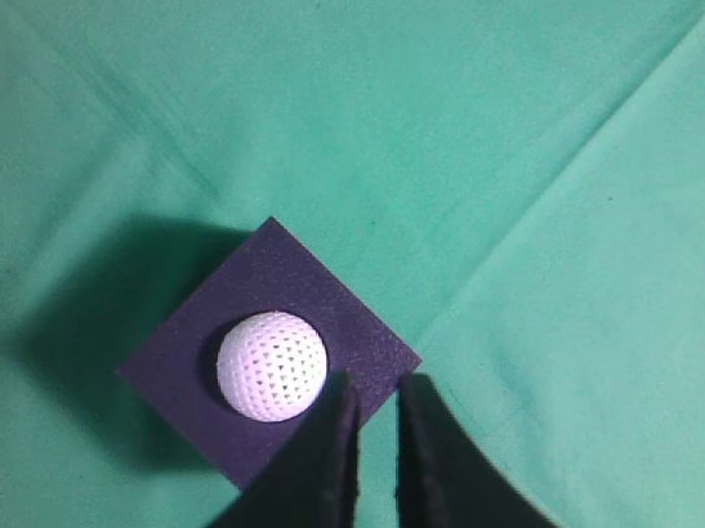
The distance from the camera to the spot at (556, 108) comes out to thirteen inches.
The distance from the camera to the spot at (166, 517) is thirteen inches.
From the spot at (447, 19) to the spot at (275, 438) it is nine inches.
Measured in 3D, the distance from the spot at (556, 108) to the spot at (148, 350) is ten inches.
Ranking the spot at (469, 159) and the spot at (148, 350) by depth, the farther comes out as the spot at (469, 159).
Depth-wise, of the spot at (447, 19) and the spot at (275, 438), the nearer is the spot at (275, 438).
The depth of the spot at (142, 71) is thirteen inches.
